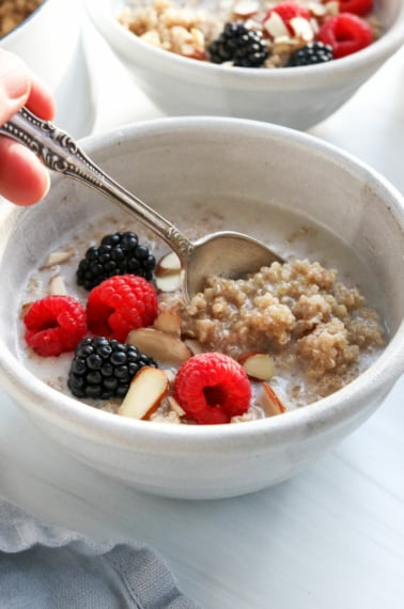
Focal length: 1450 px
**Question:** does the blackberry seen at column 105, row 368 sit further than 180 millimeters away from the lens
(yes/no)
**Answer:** Yes

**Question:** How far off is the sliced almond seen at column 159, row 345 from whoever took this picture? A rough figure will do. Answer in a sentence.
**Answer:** It's 446 millimeters away.

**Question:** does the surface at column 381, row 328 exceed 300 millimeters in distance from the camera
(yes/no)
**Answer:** Yes

